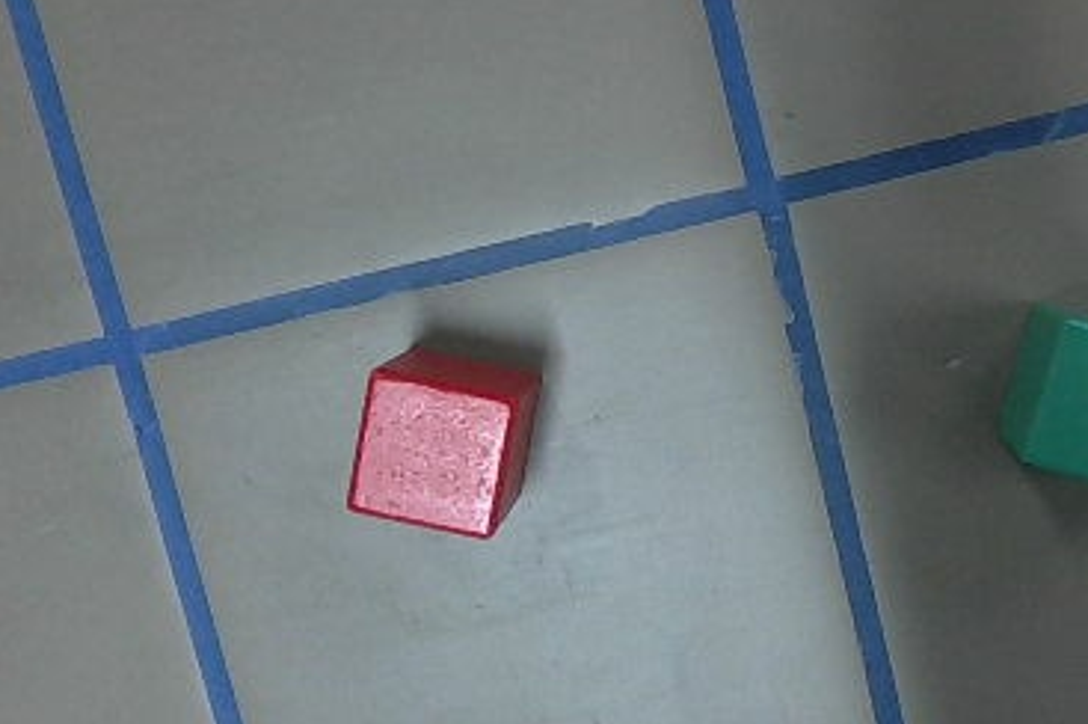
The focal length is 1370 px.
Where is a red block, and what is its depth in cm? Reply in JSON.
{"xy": [443, 449], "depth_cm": 44.6}
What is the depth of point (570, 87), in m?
0.478
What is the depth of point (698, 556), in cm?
49.6
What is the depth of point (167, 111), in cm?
48.1
